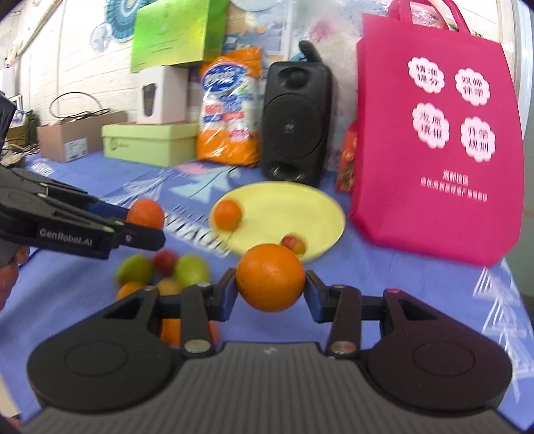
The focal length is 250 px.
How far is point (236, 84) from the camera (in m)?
0.476
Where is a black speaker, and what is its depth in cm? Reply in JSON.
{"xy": [295, 124], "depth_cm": 40.5}
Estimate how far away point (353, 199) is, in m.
0.335
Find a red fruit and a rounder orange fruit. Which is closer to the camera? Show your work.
Red fruit: at (164, 261), depth: about 24.4 cm
Rounder orange fruit: at (269, 273), depth: about 11.3 cm
Compare the depths: 11.3 < 24.4
Closer to the camera: rounder orange fruit
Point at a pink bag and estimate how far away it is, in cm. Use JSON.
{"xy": [438, 184], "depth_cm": 28.4}
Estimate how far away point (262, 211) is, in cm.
36.9
